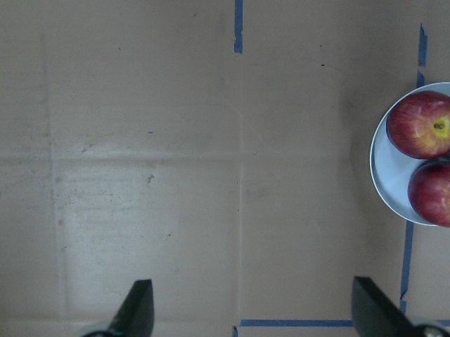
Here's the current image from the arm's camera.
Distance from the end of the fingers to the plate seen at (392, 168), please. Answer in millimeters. 339
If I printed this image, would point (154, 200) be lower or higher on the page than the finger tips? higher
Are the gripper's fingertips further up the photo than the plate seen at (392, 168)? no
